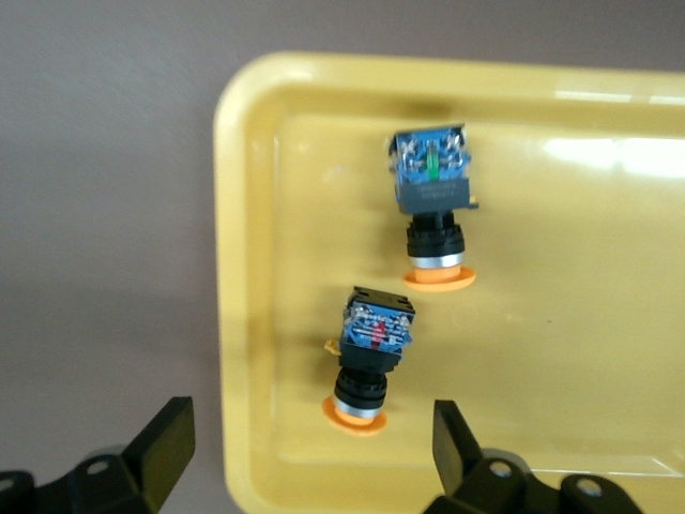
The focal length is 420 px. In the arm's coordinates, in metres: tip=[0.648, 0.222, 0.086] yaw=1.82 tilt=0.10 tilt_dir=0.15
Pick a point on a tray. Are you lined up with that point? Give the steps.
Tray: pixel (558, 353)
Where the gripper would land: (327, 326)
Gap right in the picture: about 0.141 m
Gap up in the picture: about -0.020 m
Picture right, in the arm's axes = (cos(yaw), sin(yaw)) = (cos(1.82), sin(1.82)) = (-0.247, 0.969)
Picture up, in the arm's axes = (-sin(yaw), cos(yaw)) = (-0.969, -0.247)
Move = gap right * picture right + gap up * picture up = 0.141 * (-0.247, 0.969) + (-0.020) * (-0.969, -0.247) = (-0.015, 0.142) m
Goal = tip + move = (0.648, 0.222) + (-0.015, 0.142) = (0.633, 0.364) m
Length of the move = sqrt((-0.015)^2 + 0.142^2) = 0.143 m
Lined up (within 0.02 m)? 0.143 >= 0.02, so no
